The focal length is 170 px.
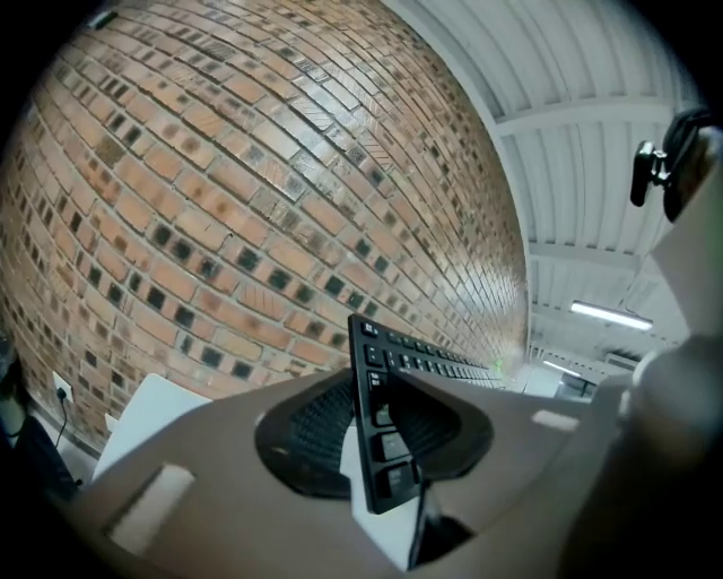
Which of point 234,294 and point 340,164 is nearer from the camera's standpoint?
point 234,294

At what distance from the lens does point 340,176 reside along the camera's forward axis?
36.9 centimetres

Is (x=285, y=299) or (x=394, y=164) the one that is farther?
(x=394, y=164)

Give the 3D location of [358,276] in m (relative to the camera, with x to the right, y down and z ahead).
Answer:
(-0.018, -0.030, 0.449)

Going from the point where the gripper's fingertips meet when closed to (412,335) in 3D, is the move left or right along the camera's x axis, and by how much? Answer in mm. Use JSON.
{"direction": "right", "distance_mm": 170}

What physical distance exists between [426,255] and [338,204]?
34.4cm

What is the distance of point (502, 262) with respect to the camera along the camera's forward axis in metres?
0.99

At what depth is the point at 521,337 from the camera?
2.24 meters

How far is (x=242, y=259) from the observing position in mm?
303

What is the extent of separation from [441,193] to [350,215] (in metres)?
0.39

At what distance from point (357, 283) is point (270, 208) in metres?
0.27

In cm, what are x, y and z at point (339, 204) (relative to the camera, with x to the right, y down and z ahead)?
(-6.3, -20.2, 38.3)

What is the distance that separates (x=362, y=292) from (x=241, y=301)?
29.6cm

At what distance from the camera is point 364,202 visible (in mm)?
415

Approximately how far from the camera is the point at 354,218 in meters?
0.41

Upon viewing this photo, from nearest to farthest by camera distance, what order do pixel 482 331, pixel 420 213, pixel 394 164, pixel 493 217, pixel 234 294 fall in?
pixel 234 294 < pixel 394 164 < pixel 420 213 < pixel 493 217 < pixel 482 331

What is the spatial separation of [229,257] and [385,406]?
0.37 metres

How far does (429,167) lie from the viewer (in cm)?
50.7

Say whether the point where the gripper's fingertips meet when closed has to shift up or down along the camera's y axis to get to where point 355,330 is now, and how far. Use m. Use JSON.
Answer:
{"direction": "up", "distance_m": 0.025}

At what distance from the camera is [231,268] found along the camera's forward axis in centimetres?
29.4

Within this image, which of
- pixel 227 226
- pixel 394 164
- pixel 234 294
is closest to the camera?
pixel 227 226

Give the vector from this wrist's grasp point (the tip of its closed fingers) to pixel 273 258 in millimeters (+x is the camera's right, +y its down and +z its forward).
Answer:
(-203, -116, 225)

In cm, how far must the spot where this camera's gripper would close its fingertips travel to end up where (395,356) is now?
1.6

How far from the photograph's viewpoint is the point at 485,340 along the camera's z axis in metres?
1.09

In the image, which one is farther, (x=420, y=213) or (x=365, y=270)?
(x=420, y=213)

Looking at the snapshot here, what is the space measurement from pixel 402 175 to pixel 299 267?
404 millimetres

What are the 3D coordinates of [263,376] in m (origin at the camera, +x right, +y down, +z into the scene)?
(-0.256, 0.223, 0.364)
